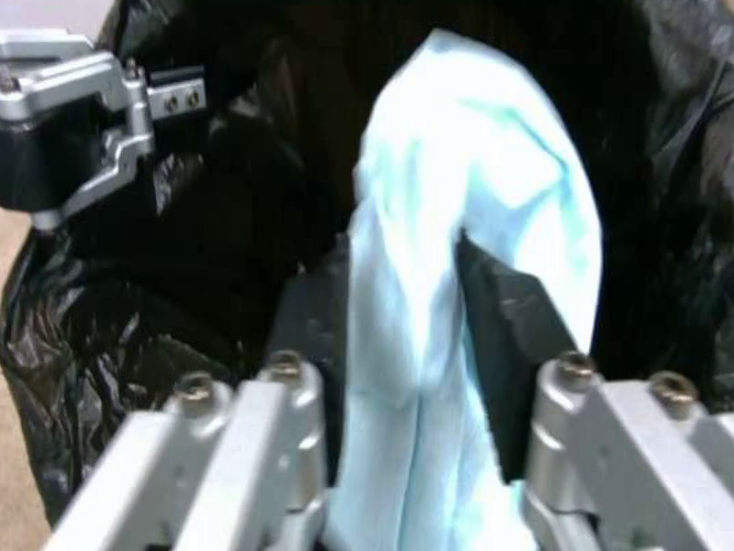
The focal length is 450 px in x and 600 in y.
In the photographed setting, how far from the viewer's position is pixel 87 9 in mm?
623

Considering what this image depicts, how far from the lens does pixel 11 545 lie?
57.4cm

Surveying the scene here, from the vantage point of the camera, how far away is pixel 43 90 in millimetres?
174

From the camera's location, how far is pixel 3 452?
621 millimetres

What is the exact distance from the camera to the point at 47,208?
0.615 feet
